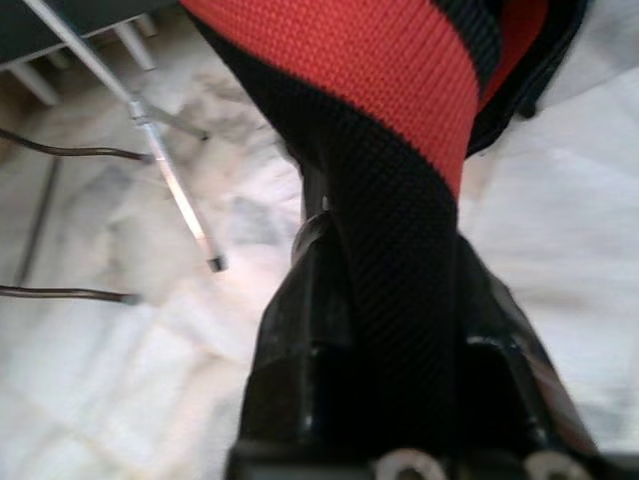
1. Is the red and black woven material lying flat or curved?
It is curved.
2. distance camera the point located at [399, 179]
5.6 cm
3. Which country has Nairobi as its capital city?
Nairobi is the capital city of Kenya.
4. Determine whether the spot at pixel [569, 169] is positioned at a distance of less than 200 cm from the camera. Yes or no?
yes
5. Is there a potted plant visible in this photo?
No, there is no potted plant visible in the photo.
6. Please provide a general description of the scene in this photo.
A red and black woven item is close to the camera, above the dark parts of a gripper. Beneath them is a pale, marbled floor, with thin metal legs visible on the left side.
7. How far does the camera sit from the spot at pixel [554, 132]?
89.7 cm
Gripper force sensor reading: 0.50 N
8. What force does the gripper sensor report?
The gripper sensor reports a force of 0.50 N.
9. Quick one: the spot at pixel [230, 256] or the spot at pixel [168, 454], which is farther out from the camera?
the spot at pixel [230, 256]
